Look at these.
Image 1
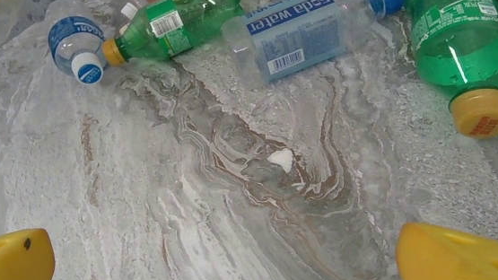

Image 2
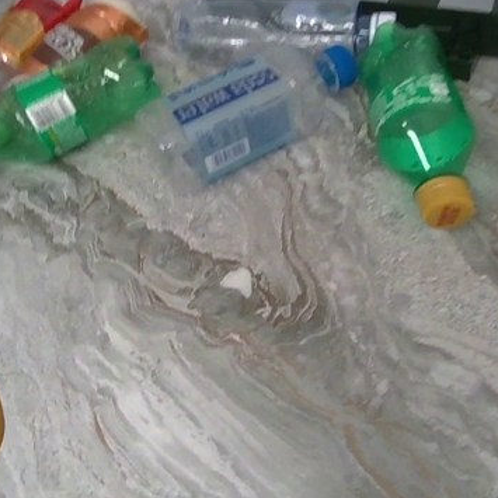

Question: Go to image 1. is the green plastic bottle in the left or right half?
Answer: left

